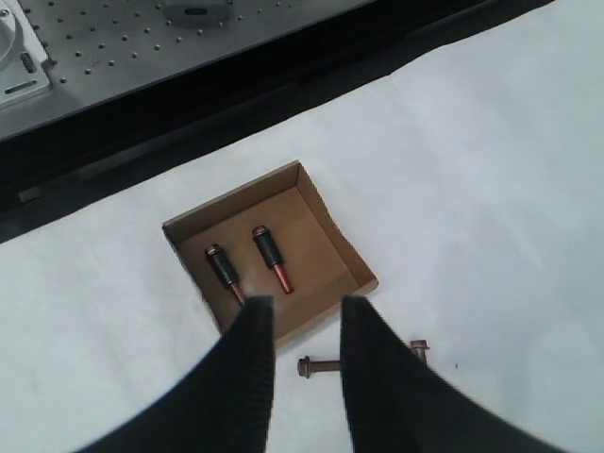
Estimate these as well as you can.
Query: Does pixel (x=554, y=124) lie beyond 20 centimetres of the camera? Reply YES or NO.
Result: YES
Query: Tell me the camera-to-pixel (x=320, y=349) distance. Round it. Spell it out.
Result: forty-five centimetres
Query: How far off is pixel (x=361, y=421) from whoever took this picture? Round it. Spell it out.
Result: nine centimetres
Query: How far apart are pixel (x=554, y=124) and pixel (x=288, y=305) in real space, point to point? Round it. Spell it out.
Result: forty centimetres
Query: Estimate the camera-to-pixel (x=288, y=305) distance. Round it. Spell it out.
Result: forty-six centimetres
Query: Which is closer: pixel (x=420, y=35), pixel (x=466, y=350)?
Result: pixel (x=466, y=350)
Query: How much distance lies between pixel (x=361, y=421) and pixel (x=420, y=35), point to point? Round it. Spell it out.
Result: fifty-nine centimetres
